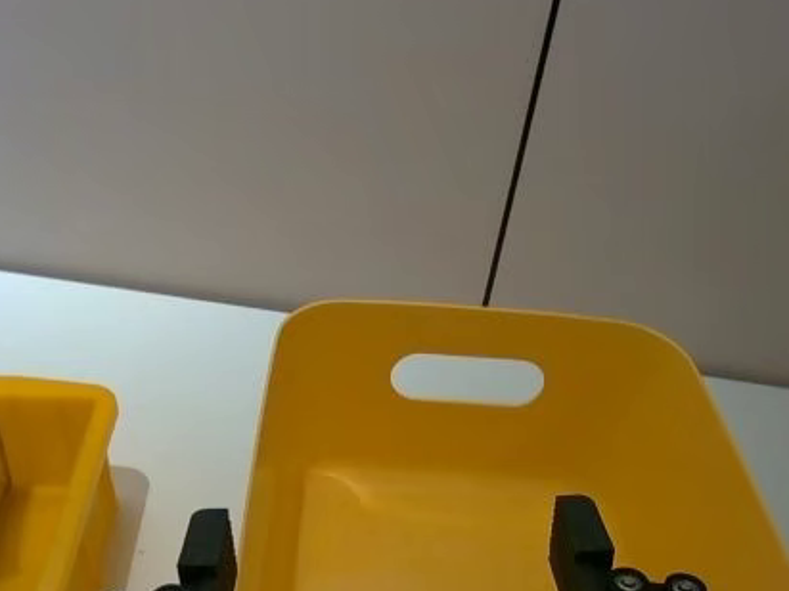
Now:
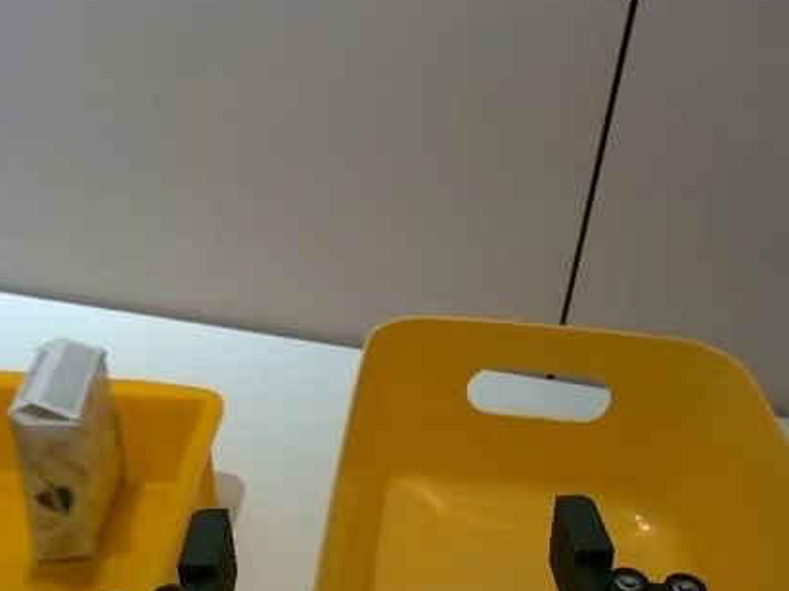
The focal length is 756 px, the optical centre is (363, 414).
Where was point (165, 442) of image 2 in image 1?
[54, 444]
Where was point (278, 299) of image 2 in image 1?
[180, 256]
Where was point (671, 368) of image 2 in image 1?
[610, 350]
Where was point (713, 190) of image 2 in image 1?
[654, 143]
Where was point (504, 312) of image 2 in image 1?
[430, 271]
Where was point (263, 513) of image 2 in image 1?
[171, 514]
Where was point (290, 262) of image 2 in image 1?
[191, 217]
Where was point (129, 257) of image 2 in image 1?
[4, 209]
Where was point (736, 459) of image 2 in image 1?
[677, 452]
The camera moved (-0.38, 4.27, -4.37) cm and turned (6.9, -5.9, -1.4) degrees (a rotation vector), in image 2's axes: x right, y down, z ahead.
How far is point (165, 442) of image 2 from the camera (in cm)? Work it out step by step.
Match in image 1: (54, 444)
Lens distortion: small
Corrected for the turn = (54, 444) rotated by (-6.9, 5.9, 1.4) degrees = (137, 527)
Parallax in y = 527 - 442 = 85 px
Pixels from centre = 527 - 414 = 113 px
Depth = (focal length * move down - pixels from centre * move ahead) / parallax = (756 * 4.27 - 113 * (-4.37)) / 85 = (3228.12 - (-493.81)) / 85 = 3721.93 / 85 = 43.8 cm
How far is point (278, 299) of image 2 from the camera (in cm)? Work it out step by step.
Match in image 1: (180, 256)
Lens distortion: small
Corrected for the turn = (180, 256) rotated by (-6.9, 5.9, 1.4) degrees = (266, 348)
Parallax in y = 348 - 299 = 49 px
Pixels from centre = 348 - 414 = -66 px
Depth = (focal length * move down - pixels from centre * move ahead) / parallax = (756 * 4.27 - (-66) * (-4.37)) / 49 = (3228.12 - 288.42) / 49 = 2939.7 / 49 = 60.0 cm
